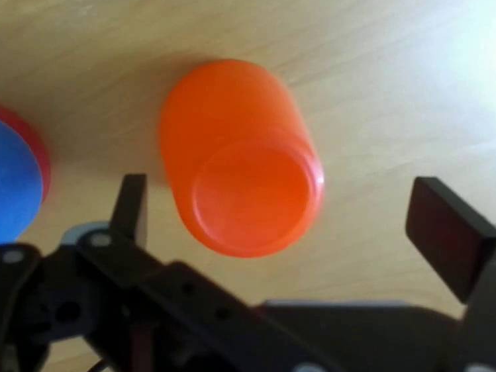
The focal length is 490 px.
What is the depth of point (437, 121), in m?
0.265
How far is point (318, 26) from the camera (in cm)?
24.6
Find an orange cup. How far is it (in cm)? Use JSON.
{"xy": [242, 163], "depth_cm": 17.0}
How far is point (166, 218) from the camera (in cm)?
27.9
